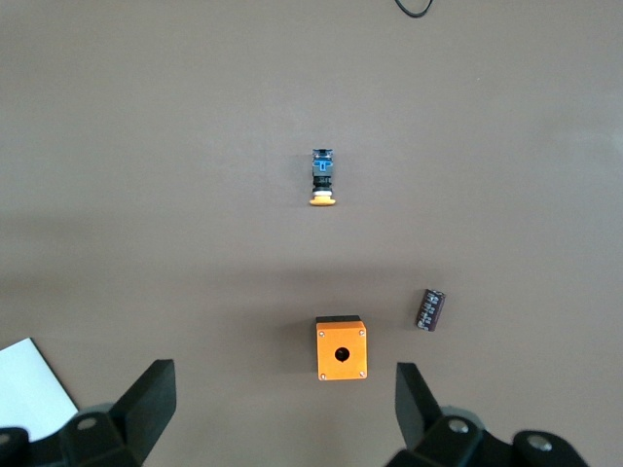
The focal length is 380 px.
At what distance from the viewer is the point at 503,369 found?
2.057 ft

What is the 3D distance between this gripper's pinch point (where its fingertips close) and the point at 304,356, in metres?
0.472

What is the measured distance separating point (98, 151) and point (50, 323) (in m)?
0.288

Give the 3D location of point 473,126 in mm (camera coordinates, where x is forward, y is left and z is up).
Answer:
(587, -250, 170)

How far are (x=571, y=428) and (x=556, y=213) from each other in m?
0.373

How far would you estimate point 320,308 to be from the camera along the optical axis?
23.94 inches

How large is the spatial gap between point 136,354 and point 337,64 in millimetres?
559

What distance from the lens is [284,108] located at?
1.893 feet

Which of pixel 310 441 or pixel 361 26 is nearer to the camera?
pixel 361 26

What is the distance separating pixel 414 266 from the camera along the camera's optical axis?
0.606 meters

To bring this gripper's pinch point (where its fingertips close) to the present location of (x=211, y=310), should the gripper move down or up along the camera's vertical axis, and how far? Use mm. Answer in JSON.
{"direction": "down", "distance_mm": 62}

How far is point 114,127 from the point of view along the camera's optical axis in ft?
1.877

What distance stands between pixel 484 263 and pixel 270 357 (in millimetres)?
380

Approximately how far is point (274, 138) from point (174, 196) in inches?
7.02

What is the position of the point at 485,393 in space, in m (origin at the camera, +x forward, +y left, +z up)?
(0.630, -0.289, -0.268)

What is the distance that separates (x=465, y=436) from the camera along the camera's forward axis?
10.0 centimetres

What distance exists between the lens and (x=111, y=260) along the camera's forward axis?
591 mm

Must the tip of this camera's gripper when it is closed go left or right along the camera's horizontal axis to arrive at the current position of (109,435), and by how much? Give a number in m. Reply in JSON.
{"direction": "left", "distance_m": 0.048}

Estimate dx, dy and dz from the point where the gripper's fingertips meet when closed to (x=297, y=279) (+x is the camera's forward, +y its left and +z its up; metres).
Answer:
(0.439, 0.016, -0.012)

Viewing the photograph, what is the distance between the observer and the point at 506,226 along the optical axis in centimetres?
60.4

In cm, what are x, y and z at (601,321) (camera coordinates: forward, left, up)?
(62.4, -48.0, -14.5)

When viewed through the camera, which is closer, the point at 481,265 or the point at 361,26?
the point at 361,26

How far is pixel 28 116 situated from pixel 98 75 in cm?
12.4

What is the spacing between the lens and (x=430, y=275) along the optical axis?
60.8 centimetres

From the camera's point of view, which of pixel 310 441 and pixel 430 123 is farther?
pixel 310 441
